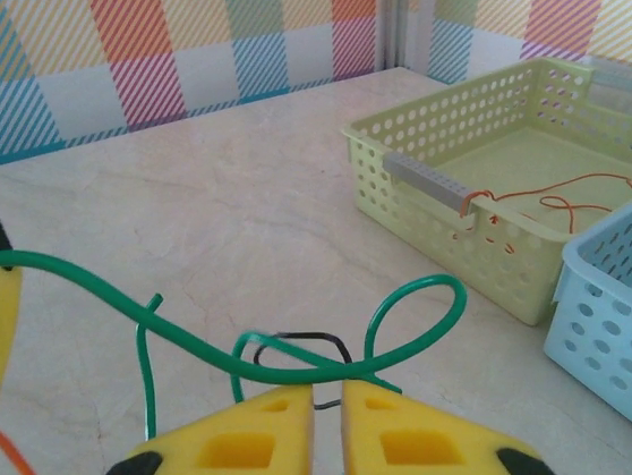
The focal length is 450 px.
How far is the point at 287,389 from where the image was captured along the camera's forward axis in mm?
86

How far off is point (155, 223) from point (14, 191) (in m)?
0.189

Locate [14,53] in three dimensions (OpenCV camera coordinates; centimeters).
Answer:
(-36.1, -22.0, 53.0)

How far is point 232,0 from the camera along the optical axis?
62.3 centimetres

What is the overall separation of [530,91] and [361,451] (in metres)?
0.533

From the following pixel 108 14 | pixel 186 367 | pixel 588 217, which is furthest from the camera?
pixel 108 14

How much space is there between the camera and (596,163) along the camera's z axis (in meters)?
0.456

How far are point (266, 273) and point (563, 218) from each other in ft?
0.854

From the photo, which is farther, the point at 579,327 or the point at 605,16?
the point at 605,16

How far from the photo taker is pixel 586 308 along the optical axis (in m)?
0.234

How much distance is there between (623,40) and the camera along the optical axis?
18.54 inches

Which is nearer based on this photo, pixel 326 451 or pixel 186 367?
pixel 326 451

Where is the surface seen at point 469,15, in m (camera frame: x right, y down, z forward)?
(0.220, -0.319, 0.631)

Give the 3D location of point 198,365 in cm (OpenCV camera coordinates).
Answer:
(-7.5, 8.2, 28.6)

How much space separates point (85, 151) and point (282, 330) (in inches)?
15.47

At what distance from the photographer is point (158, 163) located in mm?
509

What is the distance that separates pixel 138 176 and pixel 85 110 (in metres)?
0.192

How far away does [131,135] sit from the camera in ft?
1.891

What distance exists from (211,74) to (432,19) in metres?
0.356

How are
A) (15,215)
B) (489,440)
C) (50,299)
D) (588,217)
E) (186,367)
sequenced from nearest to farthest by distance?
(489,440) → (186,367) → (50,299) → (588,217) → (15,215)

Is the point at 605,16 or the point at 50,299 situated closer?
the point at 50,299

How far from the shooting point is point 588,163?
0.456 m

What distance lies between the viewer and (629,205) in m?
0.259
